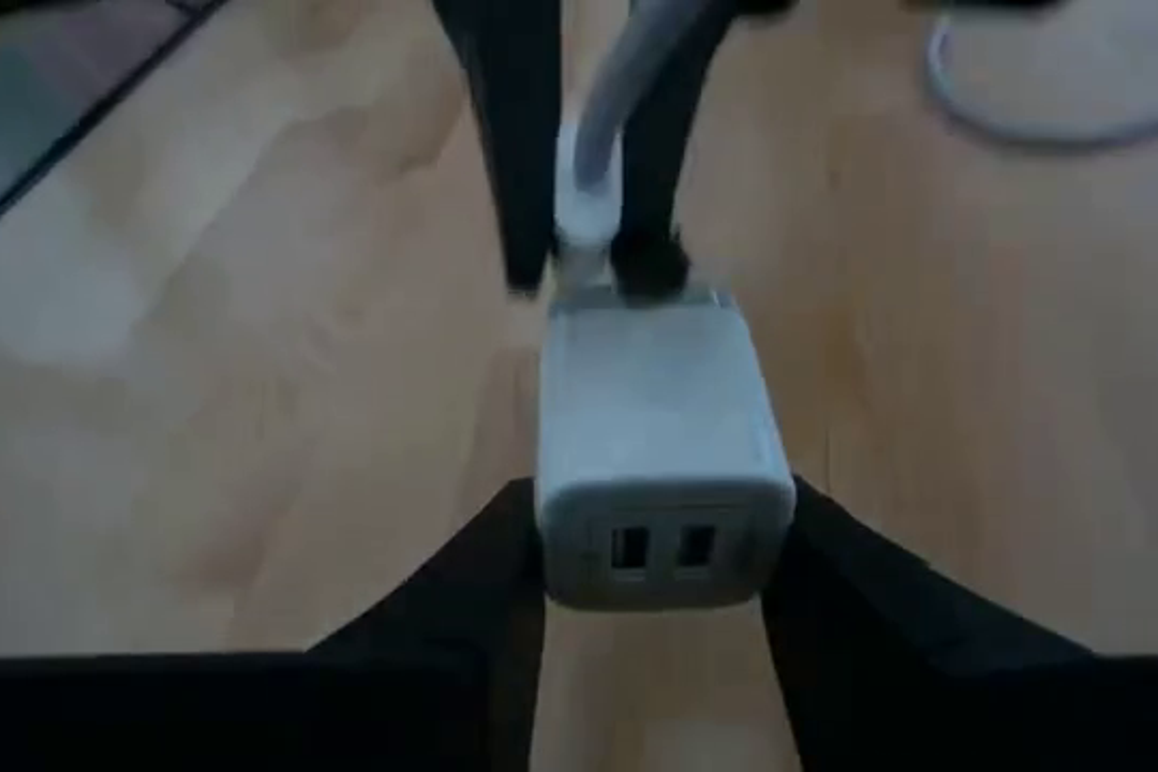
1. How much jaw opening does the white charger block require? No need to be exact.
About 28 mm across.
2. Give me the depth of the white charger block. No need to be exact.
Close to 75 mm.
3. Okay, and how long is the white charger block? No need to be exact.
around 40 mm
